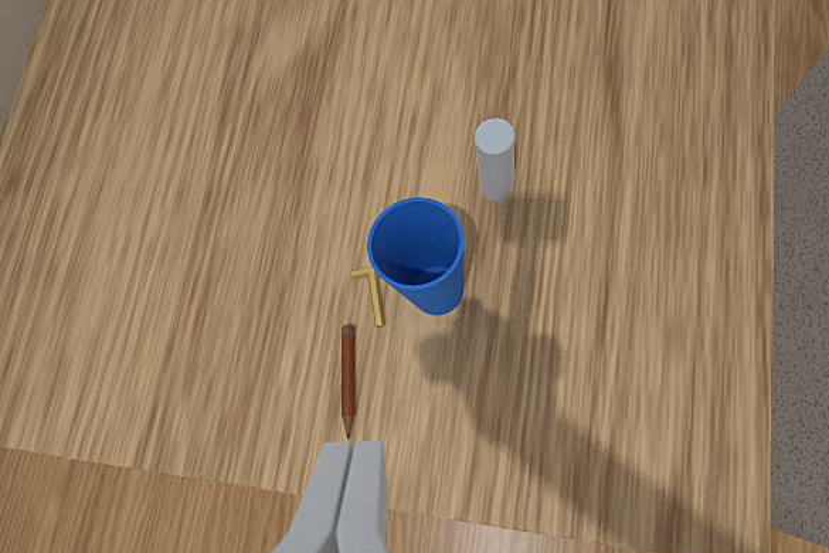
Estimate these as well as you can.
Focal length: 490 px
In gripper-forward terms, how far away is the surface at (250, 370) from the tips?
292 millimeters.
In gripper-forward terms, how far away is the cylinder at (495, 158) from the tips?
309 millimeters.
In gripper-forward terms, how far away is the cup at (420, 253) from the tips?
304 millimeters.
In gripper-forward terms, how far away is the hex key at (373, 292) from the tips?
315 millimeters.
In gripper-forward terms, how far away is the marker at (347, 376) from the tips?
266 millimeters.
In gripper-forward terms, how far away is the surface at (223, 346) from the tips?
310 millimeters.
